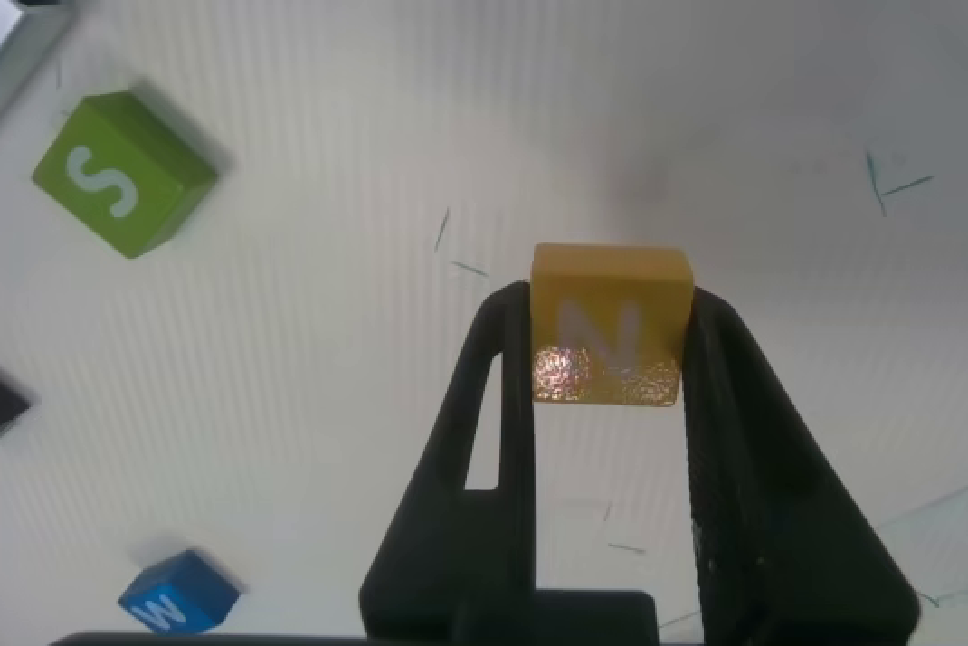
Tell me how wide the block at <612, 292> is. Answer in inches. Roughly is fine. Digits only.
1
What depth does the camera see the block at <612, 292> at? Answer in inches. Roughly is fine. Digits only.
4
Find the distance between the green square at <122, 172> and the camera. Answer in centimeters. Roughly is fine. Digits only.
14
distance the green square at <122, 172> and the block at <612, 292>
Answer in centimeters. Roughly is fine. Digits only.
13
